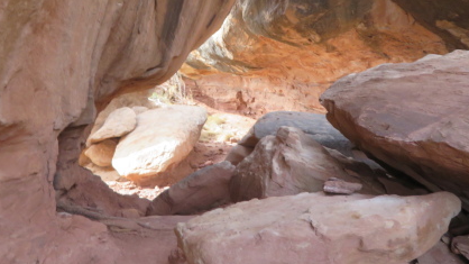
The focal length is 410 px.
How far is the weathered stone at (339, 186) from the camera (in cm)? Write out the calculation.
Edges: (323, 185), (362, 188)
Physical size ≈ 32.0 cm
Size in pixels = sqrt((362 - 323)^2 + (188 - 185)^2) = 39 px
Distance from the camera = focal length * physical size / size in pixels = 410 * 32.0 / 39 = 336.4 cm
